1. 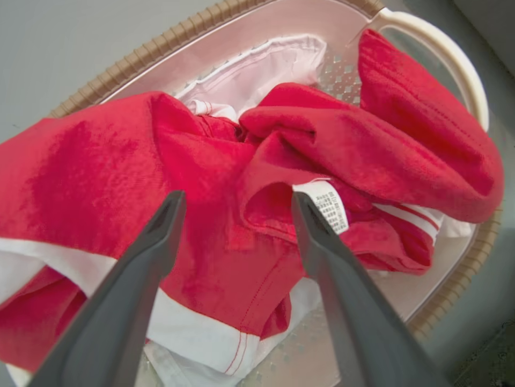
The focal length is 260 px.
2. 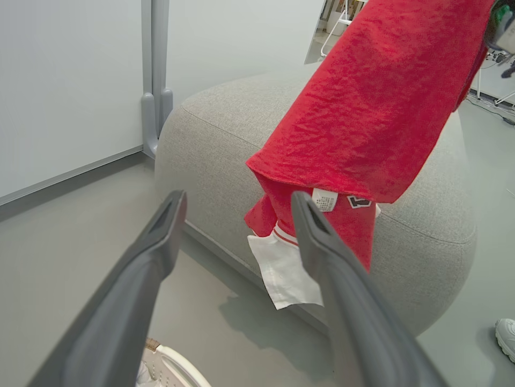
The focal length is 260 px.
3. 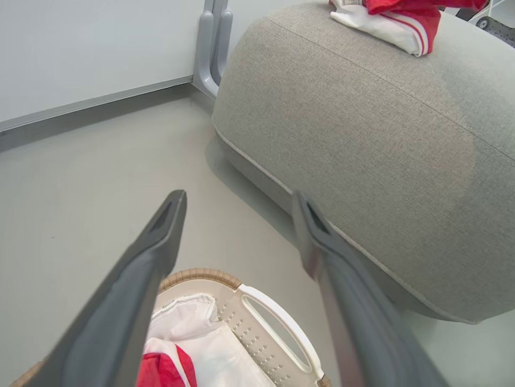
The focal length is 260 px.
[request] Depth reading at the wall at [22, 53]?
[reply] In this image, the depth of the wall at [22, 53] is roughly 14.3 inches.
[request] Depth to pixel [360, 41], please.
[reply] The camera is separated from pixel [360, 41] by 14.0 inches.
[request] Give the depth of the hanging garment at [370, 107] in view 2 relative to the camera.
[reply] Along the camera's viewing axis, the hanging garment at [370, 107] in view 2 is 9.5 inches out.
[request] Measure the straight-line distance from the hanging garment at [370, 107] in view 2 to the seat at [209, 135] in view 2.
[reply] The estimated distance from the seat at [209, 135] in view 2 to the hanging garment at [370, 107] in view 2 is 10.4 inches.
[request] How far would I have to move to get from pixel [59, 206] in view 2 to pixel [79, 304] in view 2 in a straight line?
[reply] The vector from pixel [59, 206] in view 2 to pixel [79, 304] in view 2 has a length of 11.0 inches.
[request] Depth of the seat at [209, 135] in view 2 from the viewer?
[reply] As far as I can tell, the seat at [209, 135] in view 2 is 17.0 inches from the camera.
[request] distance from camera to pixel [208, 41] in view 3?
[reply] Pixel [208, 41] in view 3 appears at a camera distance of 24.7 inches.
